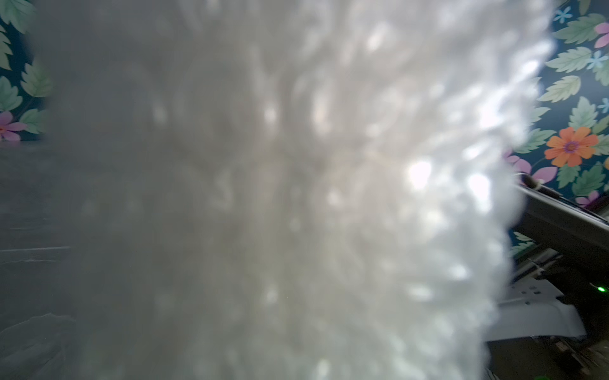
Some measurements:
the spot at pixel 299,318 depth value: 5 cm
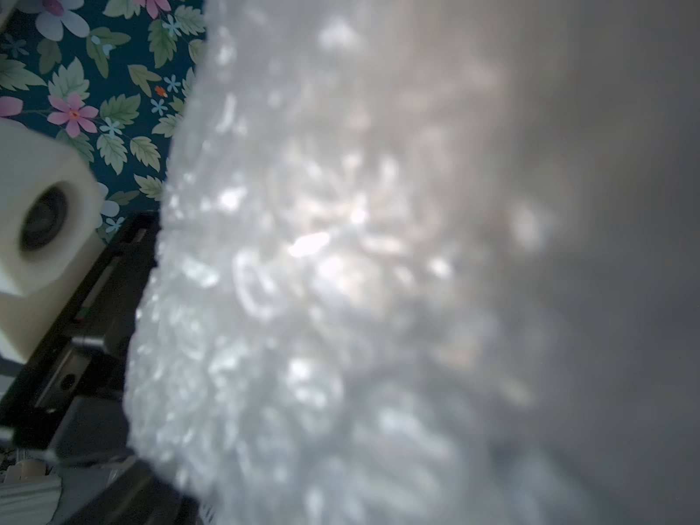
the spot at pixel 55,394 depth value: 11 cm
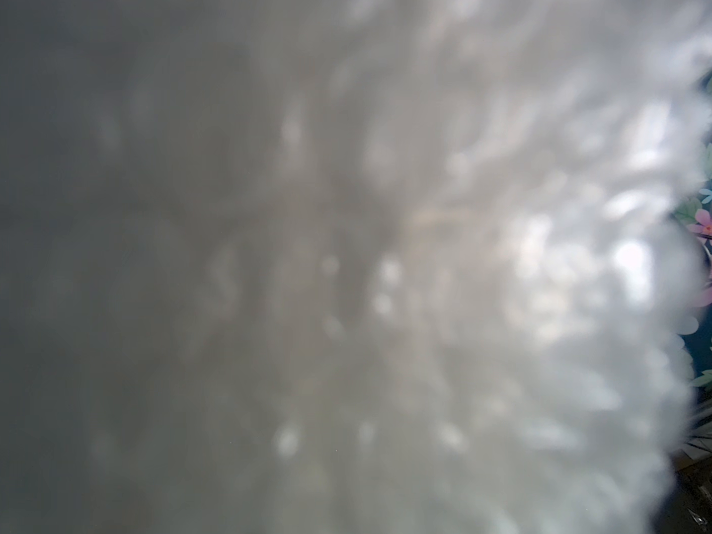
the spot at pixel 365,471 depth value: 5 cm
